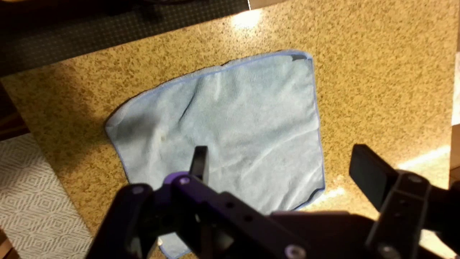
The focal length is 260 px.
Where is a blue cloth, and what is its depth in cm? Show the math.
Location: (244, 122)
Edge pixels: (117, 153), (320, 126)
Apparent size = √((320 − 117)² + (153 − 126)²) = 205 px
Actual size ≈ 39.6 cm
Depth = focal length × actual size / apparent size = 260 × 39.6 / 205 = 50.2 cm
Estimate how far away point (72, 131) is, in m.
0.442
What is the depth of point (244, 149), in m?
0.523
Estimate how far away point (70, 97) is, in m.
0.425
